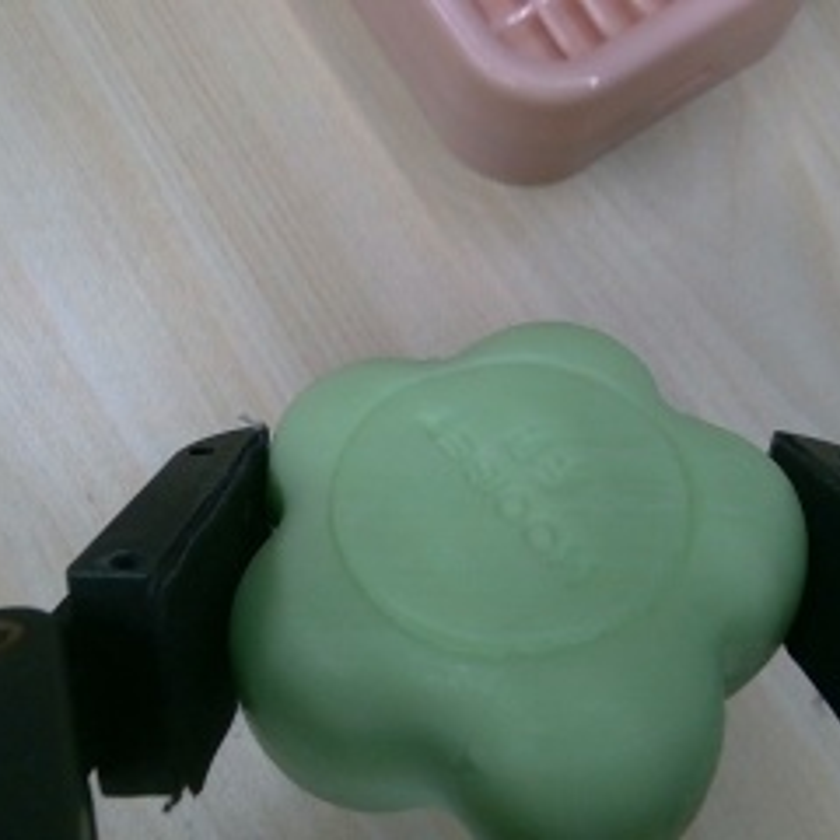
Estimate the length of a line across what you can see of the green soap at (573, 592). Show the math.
True size ≈ 5.1 cm
Edge pixels: (280, 522), (777, 641)
Size in pixels = √((777 - 280)² + (641 - 522)²) = 511 px
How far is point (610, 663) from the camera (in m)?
0.07
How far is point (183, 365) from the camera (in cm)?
15.8
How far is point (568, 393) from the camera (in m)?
0.07
